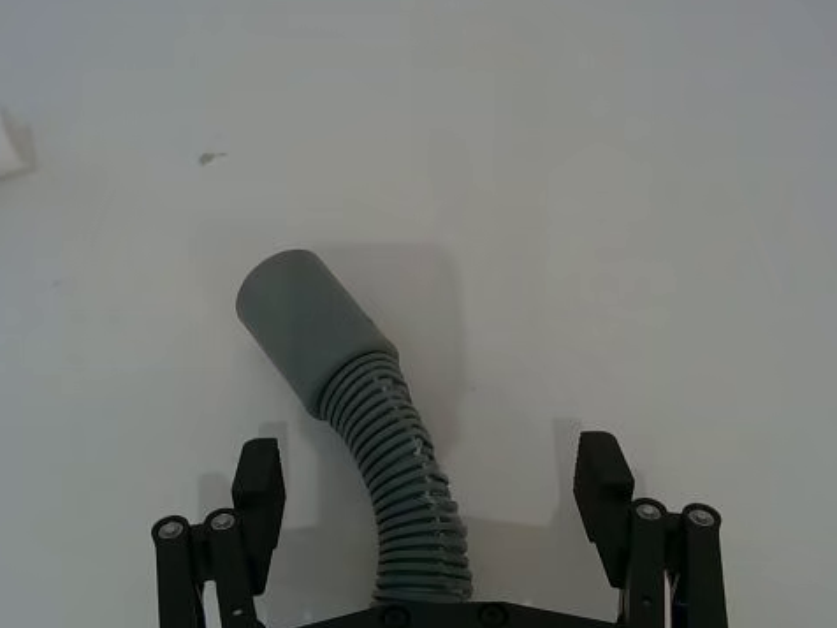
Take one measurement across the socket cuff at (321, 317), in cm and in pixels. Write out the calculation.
Actual span ≈ 2.6 cm
Opposite edges: (270, 360), (349, 294)
Span in the image = sqrt((349 - 270)^2 + (360 - 294)^2) = 103 px
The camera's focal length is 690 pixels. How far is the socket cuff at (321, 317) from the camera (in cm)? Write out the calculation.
Distance from the camera = focal length * actual span / span in the image = 690 * 2.6 / 103 = 17.4 cm
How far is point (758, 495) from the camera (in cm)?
17.3
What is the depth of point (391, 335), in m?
0.196
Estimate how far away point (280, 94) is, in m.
0.233
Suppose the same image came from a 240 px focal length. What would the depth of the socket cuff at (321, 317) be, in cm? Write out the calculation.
Distance from the camera = focal length * actual span / span in the image = 240 * 2.6 / 103 = 6.1 cm
